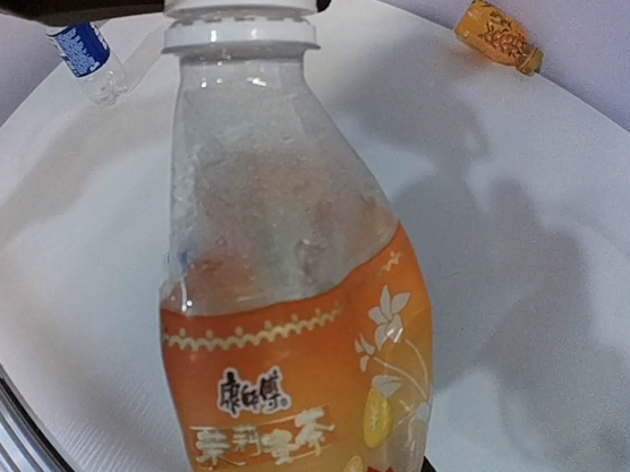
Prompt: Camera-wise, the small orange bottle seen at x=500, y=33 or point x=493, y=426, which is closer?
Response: point x=493, y=426

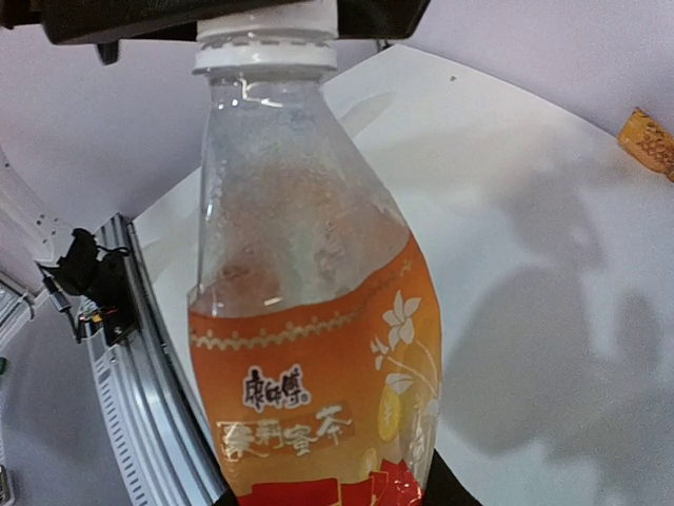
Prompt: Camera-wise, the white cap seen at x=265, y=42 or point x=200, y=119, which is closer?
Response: the white cap seen at x=265, y=42

